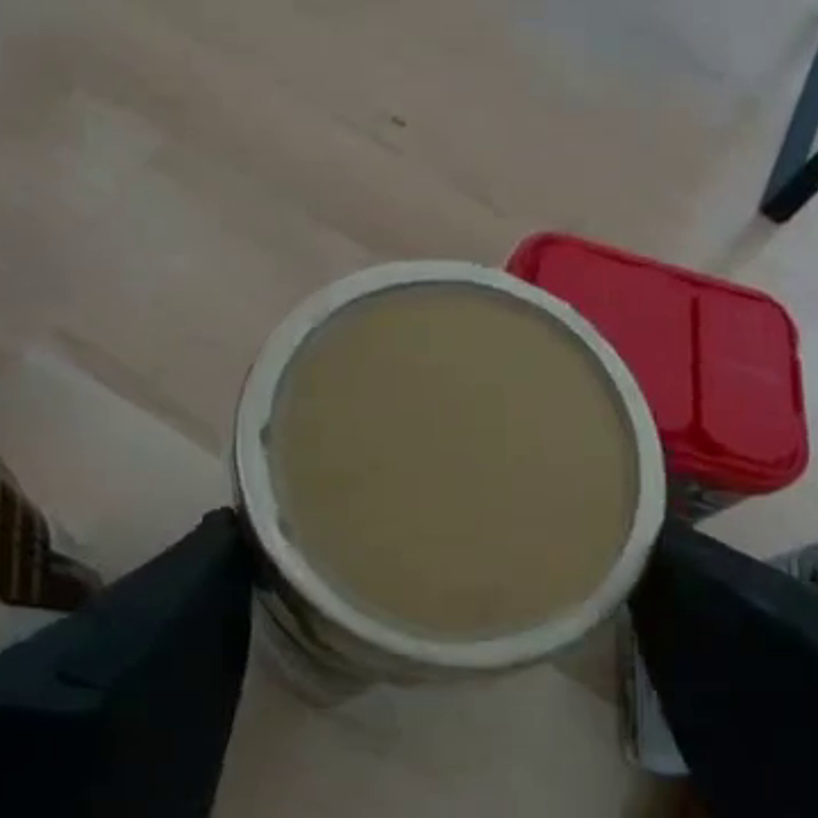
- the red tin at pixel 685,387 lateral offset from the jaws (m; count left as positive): -0.052
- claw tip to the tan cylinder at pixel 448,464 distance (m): 0.018
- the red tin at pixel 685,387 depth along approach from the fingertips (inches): 1.7
